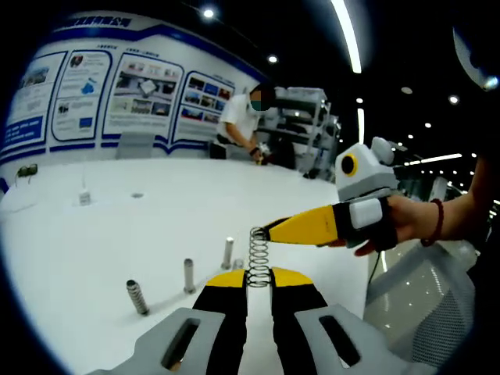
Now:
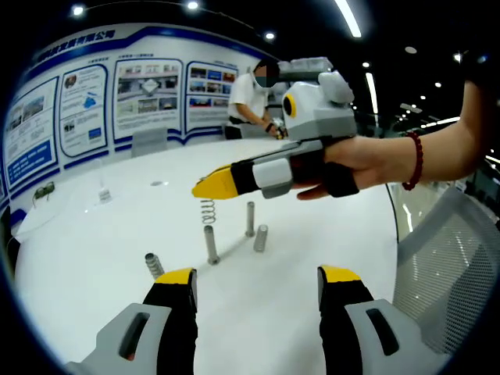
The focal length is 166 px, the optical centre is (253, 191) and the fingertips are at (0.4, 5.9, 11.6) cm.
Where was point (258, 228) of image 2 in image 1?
[234, 262]
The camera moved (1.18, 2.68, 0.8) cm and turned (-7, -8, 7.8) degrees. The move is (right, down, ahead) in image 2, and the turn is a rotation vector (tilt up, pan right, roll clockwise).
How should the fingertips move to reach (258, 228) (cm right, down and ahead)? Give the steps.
In image 1: (234, 262)
Lens distortion: too large to triangulate
Depth ≈ 26.9 cm
Right of the camera ≈ 0.7 cm
Down from the camera ≈ 6.1 cm
From the fingertips = (right, down, depth) − fingertips = (0.7, 6.1, 26.9) − (0.4, 5.9, 11.6) = (0.3, 0.2, 15.3) cm
Between the fingers? no
